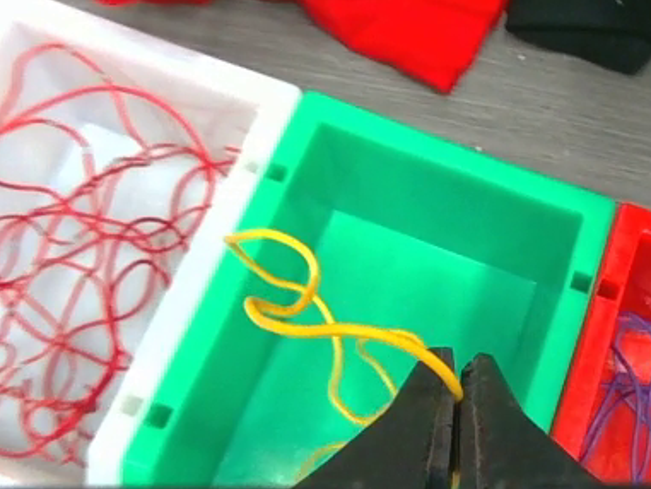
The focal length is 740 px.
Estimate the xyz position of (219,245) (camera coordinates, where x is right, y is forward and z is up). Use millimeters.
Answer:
(-34, 257, -1)

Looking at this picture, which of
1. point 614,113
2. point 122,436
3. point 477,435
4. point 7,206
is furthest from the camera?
point 614,113

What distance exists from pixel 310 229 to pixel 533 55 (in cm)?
15.4

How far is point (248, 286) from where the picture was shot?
0.843 feet

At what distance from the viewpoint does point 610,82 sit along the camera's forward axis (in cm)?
35.9

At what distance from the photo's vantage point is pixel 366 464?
88 mm

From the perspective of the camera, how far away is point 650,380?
0.298 metres

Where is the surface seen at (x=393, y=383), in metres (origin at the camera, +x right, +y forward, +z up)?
(0.029, 0.309, -0.058)

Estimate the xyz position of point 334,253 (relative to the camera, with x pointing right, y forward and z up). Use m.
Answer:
(0.005, 0.332, -0.004)

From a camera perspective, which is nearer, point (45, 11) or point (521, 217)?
point (521, 217)

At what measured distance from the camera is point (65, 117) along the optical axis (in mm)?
334

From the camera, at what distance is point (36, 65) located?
1.016ft

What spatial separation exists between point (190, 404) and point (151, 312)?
0.088 meters

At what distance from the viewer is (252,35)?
380 millimetres

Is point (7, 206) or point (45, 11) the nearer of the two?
point (45, 11)

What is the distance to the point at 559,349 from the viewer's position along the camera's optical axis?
0.771 feet

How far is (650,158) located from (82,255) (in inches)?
10.33

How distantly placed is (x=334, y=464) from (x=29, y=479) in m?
0.220

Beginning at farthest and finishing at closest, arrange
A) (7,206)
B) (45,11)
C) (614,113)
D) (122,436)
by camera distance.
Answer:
1. (614,113)
2. (7,206)
3. (45,11)
4. (122,436)

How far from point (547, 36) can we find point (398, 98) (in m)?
0.080

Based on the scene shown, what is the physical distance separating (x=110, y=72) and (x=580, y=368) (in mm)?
207

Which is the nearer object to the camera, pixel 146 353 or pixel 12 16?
pixel 146 353

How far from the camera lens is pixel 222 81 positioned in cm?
28.1
